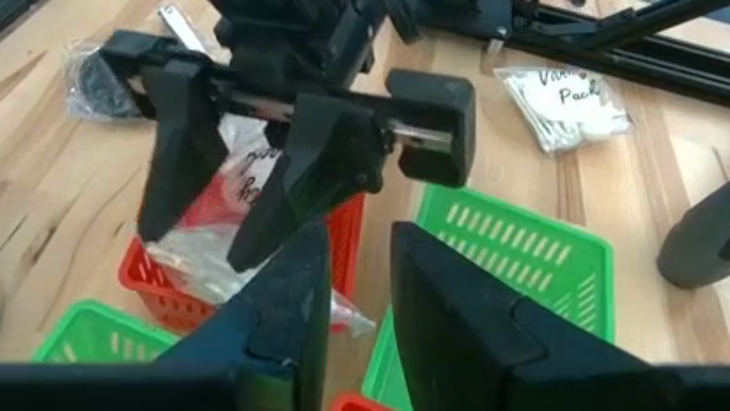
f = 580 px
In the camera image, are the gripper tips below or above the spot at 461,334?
above
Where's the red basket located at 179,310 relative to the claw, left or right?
left
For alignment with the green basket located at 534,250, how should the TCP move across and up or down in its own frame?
right 124 millimeters; down 125 millimeters
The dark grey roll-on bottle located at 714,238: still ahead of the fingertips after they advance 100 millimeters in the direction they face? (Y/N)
Y
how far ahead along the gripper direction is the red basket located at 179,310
141 millimeters
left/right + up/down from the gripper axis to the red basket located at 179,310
left 78 millimeters; down 117 millimeters
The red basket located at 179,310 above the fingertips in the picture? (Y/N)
N
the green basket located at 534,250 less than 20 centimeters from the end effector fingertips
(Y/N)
N
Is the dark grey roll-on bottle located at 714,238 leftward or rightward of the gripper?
right
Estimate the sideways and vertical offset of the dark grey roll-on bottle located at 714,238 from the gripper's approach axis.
right 239 millimeters; down 120 millimeters
